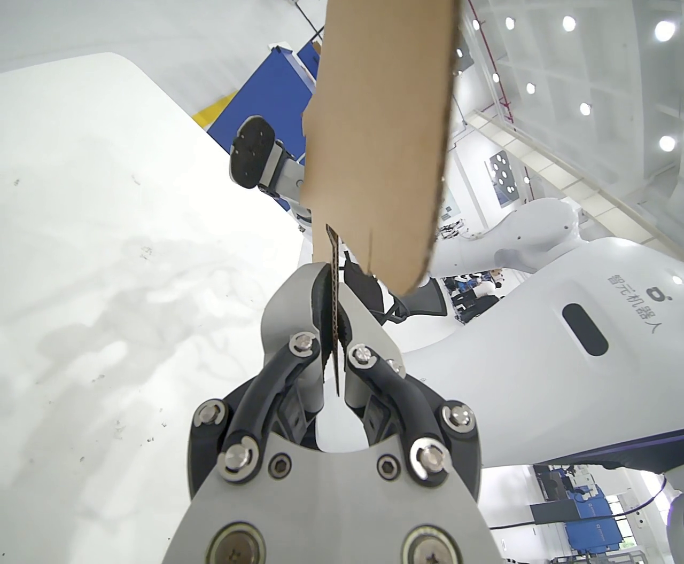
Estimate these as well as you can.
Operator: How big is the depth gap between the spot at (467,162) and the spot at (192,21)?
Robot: 386.6 cm.
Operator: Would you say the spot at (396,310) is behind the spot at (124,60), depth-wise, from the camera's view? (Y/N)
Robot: Y.
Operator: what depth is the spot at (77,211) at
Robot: 32.2 cm.
